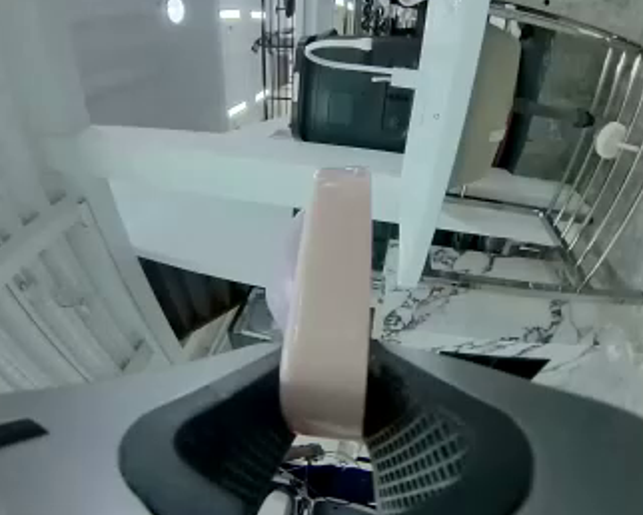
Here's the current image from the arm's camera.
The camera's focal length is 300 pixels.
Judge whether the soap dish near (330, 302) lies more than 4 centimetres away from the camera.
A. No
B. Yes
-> B.
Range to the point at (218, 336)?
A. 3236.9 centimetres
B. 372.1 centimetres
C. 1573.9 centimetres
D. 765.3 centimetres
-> B.
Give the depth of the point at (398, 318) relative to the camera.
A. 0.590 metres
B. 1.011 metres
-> B.
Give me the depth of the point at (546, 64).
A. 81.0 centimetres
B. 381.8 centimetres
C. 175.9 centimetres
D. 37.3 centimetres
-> A.
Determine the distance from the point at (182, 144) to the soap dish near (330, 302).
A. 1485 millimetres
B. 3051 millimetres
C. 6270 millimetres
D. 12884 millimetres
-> A.
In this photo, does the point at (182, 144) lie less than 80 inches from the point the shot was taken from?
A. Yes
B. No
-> A.
